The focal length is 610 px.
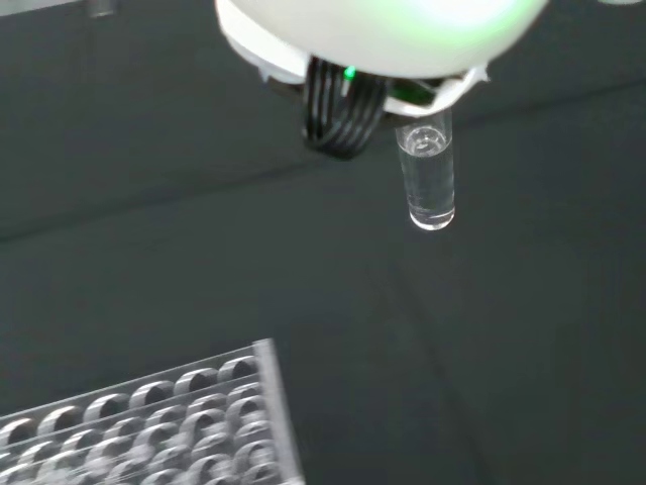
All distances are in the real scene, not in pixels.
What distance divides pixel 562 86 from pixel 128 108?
1.350 ft

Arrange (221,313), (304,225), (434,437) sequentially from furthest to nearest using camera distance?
(304,225) > (221,313) > (434,437)

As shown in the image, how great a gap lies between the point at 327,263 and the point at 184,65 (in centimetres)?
28.6

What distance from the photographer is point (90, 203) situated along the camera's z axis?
0.515m

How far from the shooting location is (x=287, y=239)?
0.488 meters

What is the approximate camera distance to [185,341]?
1.428 ft

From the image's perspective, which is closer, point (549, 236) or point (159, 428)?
point (159, 428)

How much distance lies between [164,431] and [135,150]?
0.874 ft

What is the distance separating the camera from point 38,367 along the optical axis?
16.75 inches

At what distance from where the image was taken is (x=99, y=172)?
21.13 inches

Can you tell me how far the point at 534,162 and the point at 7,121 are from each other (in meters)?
0.478

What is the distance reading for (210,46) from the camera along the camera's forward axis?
0.642m

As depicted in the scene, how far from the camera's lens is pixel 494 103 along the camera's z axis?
1.901 ft

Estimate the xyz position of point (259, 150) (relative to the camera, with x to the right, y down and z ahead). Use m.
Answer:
(-0.059, -0.083, 0.549)

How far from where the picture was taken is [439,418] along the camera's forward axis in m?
0.398

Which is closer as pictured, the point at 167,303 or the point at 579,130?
the point at 167,303

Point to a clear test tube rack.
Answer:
(152, 424)

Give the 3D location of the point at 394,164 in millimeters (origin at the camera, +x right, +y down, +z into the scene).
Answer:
(59, -69, 535)
